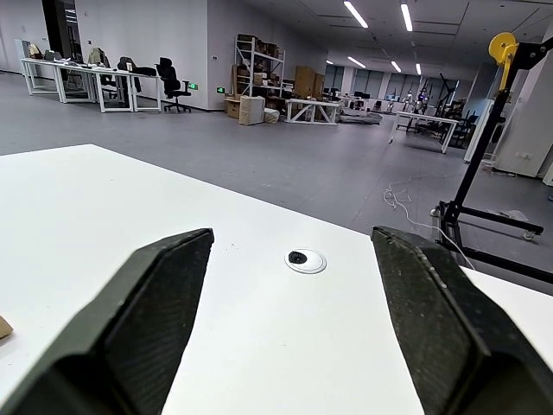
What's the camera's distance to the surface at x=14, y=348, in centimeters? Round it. ~20 cm
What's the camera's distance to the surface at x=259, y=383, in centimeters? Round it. ~21 cm
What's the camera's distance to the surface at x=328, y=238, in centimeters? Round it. ~42 cm
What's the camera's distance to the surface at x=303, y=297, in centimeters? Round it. ~30 cm
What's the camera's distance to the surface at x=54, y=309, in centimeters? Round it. ~24 cm
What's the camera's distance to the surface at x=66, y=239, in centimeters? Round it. ~34 cm
